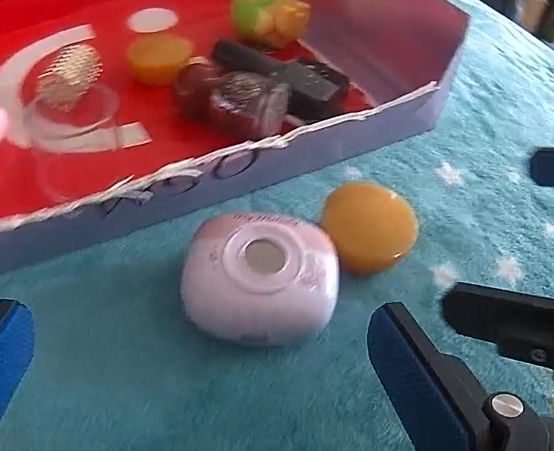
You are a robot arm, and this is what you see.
8.5cm — is the orange disc near x=368, y=228 closer than that to the camera? Answer: No.
I need the actual distance from the pale pink rounded case near x=260, y=284 to the orange disc near x=368, y=228, not the on-screen one. Measure in centimetres. Use a full sentence. Answer: The vector from the pale pink rounded case near x=260, y=284 to the orange disc near x=368, y=228 has a length of 5.2cm.
Can you tell me which is farther away, the pale pink rounded case near x=260, y=284 or the surface at x=163, y=119? Use a full sentence. Answer: Seen from the camera, of the pale pink rounded case near x=260, y=284 and the surface at x=163, y=119 the further one is the surface at x=163, y=119.
Let me know the depth of the surface at x=477, y=88. Measure in centimetres. Use a full sentence. Answer: The image puts the surface at x=477, y=88 at a depth of 27.9cm.
Would you say the surface at x=161, y=292 is behind the surface at x=313, y=37, depth-wise, from the camera's view? Answer: No.
What's the length of the vector from the surface at x=313, y=37 to the surface at x=477, y=88 (centimetres)? Use a full sentence. Answer: Measured point to point, the surface at x=313, y=37 and the surface at x=477, y=88 are 11.5cm apart.
How far does the surface at x=22, y=254 lie from the point of view of this shot (centimetres)? Use a full sentence. Answer: From the lens, the surface at x=22, y=254 is about 14.0cm away.
